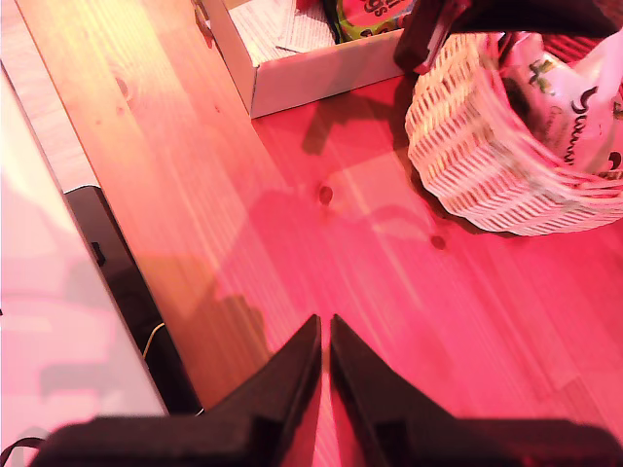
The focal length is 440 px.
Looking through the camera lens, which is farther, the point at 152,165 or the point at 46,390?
the point at 152,165

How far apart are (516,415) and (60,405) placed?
32.8cm

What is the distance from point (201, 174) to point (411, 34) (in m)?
0.201

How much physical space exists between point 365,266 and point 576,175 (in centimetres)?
15.7

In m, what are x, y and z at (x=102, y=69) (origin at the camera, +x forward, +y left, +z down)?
(0.340, 0.165, -0.128)

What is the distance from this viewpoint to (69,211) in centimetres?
30.9

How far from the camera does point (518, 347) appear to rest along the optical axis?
0.362m

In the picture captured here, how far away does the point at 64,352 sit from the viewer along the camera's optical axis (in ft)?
0.943

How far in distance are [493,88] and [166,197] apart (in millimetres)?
235

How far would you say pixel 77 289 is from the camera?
0.976 ft

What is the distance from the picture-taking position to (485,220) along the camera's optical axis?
0.335 meters

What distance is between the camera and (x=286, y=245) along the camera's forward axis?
34.0 cm

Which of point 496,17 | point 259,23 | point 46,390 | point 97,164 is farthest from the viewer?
point 259,23

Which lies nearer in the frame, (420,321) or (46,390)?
(46,390)

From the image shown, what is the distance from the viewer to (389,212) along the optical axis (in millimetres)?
365

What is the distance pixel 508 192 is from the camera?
0.955 ft

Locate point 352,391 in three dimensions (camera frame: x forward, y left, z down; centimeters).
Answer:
(8.8, -0.7, 3.1)

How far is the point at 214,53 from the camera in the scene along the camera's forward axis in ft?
1.194

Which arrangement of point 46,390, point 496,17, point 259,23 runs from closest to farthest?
point 496,17
point 46,390
point 259,23

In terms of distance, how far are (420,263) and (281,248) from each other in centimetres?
11.4

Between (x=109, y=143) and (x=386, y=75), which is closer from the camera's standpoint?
(x=109, y=143)

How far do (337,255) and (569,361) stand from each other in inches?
8.45

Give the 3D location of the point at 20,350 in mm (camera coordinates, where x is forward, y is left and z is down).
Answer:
(282, 190, 73)
